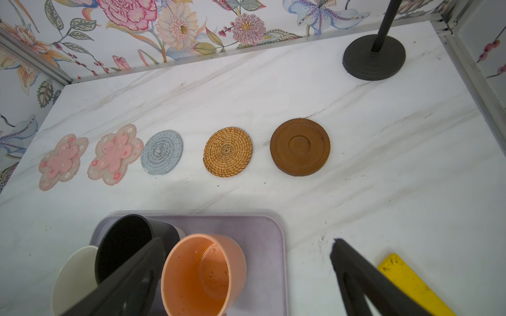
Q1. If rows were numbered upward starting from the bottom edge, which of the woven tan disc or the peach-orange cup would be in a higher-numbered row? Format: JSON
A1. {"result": "the woven tan disc"}

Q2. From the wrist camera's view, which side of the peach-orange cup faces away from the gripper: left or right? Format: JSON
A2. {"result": "left"}

